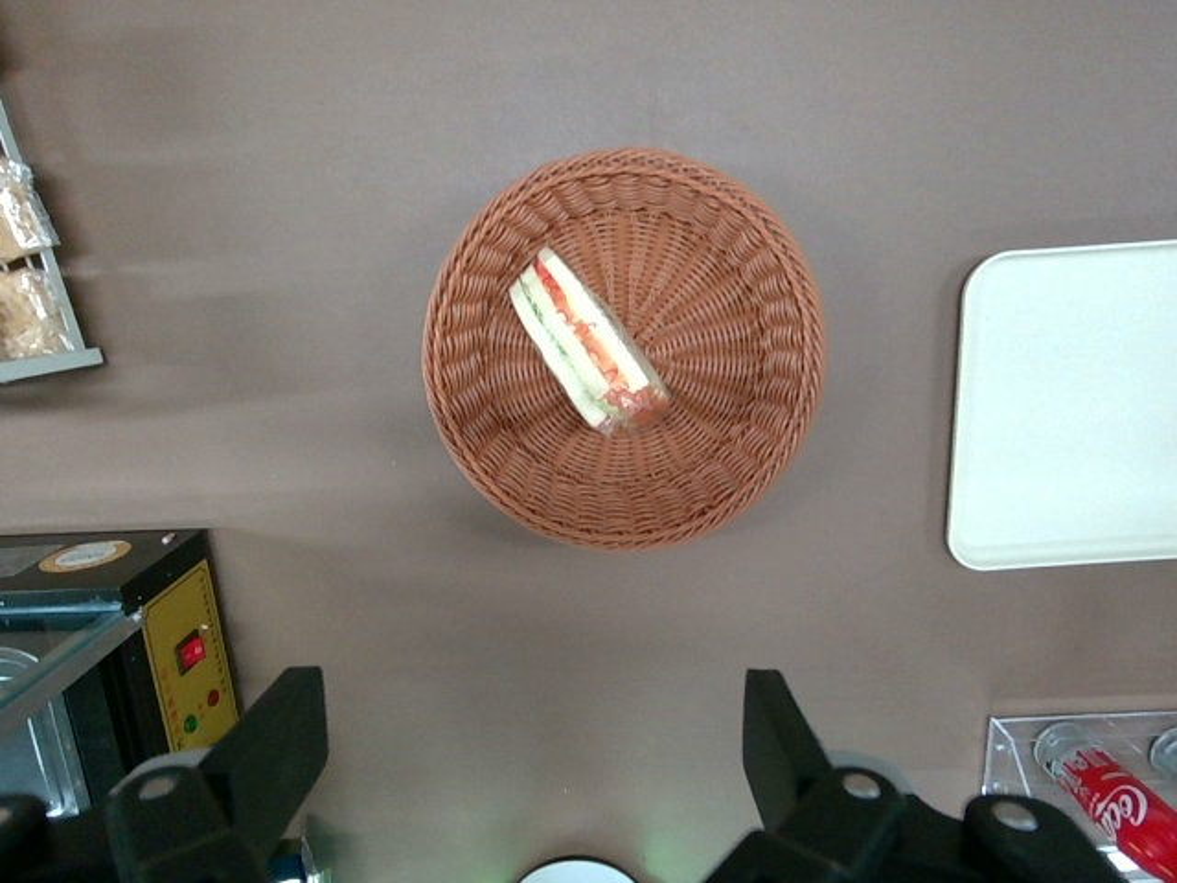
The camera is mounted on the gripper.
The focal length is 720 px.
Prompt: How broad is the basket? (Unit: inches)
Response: 11.4in

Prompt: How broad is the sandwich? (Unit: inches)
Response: 2.1in

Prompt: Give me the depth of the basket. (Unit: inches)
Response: 22.0in

